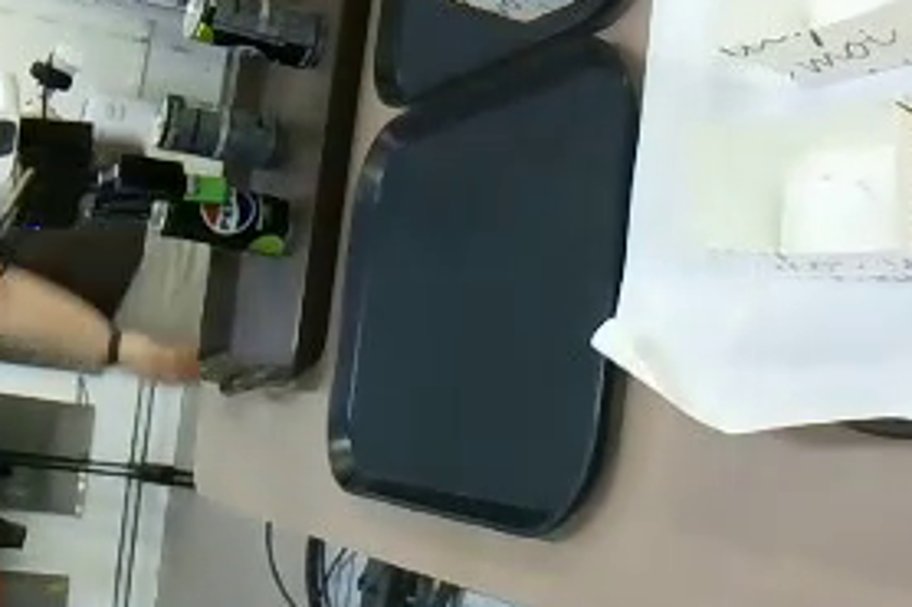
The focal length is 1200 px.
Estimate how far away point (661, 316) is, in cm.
47.4
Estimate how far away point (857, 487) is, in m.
0.418
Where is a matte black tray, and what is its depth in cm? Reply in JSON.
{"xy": [487, 228], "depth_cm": 68.5}
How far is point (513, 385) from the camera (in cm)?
64.0
